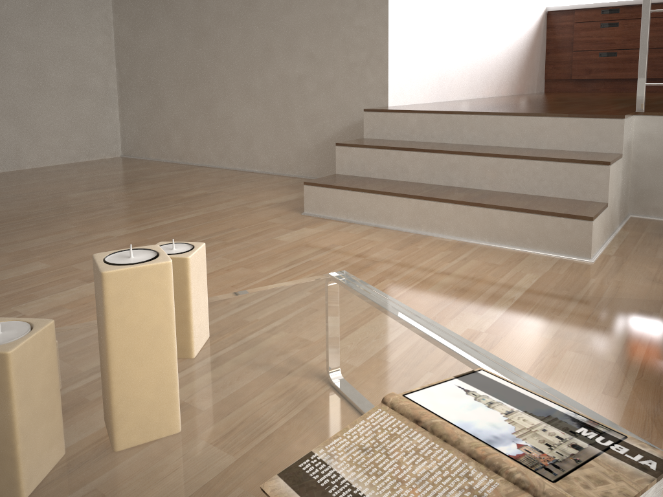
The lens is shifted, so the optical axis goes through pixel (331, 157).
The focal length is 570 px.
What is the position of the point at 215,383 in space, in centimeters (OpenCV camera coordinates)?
(-14, 27, 67)

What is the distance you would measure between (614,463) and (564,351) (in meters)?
0.86

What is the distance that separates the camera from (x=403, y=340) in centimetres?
78

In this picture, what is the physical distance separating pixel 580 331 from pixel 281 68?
253 centimetres

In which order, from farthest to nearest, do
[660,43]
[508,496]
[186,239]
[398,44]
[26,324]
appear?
[660,43] > [398,44] > [186,239] > [26,324] > [508,496]

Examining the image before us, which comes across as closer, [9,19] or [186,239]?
[186,239]

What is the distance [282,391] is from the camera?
2.14ft

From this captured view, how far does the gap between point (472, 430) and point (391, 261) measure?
1.40 m

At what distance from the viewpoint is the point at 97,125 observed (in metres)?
4.42

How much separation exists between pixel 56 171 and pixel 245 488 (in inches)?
152

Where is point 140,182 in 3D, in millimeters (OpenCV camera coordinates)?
(-1158, 147, 3432)

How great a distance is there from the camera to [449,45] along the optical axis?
3674mm

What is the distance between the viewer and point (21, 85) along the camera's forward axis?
3.94 metres

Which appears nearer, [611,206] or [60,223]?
[611,206]

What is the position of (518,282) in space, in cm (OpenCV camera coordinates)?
(56, 37, 168)

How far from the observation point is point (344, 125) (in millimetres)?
3289

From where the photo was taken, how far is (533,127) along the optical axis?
2410 millimetres

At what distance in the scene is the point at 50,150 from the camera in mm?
4136

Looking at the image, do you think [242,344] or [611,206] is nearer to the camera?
[242,344]

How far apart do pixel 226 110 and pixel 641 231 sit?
2.59m

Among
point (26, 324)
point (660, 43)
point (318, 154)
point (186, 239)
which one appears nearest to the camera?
point (26, 324)

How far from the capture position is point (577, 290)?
5.31 feet

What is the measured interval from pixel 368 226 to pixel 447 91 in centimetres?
167
